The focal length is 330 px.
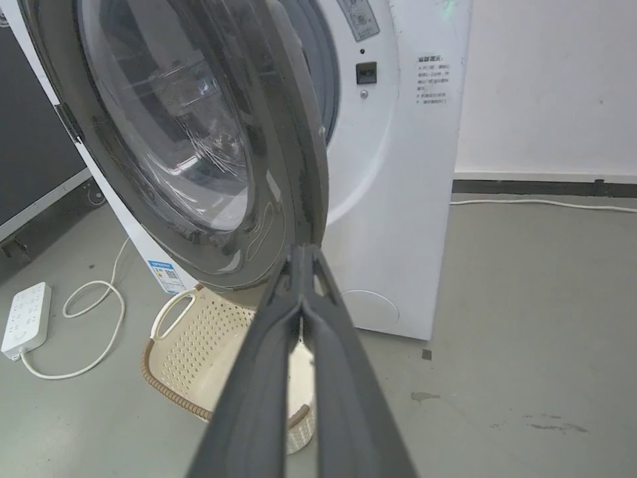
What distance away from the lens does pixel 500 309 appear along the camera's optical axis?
0.666m

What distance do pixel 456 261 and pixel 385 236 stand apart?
38.9 cm

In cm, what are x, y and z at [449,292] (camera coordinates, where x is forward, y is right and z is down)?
(71.6, 27.7, 11.4)

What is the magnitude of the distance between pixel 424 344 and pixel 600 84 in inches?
27.09

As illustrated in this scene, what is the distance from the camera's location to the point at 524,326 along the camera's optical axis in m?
0.632

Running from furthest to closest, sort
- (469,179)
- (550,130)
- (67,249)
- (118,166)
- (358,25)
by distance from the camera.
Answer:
1. (67,249)
2. (469,179)
3. (550,130)
4. (118,166)
5. (358,25)

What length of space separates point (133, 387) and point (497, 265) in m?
0.819

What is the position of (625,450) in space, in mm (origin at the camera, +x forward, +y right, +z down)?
(461, 432, 298)

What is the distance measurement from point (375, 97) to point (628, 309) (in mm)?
645

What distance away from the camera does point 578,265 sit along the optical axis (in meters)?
0.723

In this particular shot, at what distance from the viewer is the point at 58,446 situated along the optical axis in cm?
54.7

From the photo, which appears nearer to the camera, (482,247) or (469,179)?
(482,247)

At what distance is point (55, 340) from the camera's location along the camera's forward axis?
0.744 m

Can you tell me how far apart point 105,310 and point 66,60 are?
623 mm

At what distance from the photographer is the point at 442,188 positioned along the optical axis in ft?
1.305

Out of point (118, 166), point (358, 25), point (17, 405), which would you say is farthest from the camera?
point (17, 405)

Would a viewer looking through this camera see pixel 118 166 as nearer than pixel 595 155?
Yes

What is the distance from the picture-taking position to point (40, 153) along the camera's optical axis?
38.97 inches

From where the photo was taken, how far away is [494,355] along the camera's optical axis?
598mm

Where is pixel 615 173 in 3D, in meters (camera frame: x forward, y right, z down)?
(0.829, 0.732, -0.162)

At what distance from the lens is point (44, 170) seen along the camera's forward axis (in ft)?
3.308

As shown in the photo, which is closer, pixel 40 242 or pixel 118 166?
pixel 118 166

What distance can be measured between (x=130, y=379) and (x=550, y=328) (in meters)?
0.823
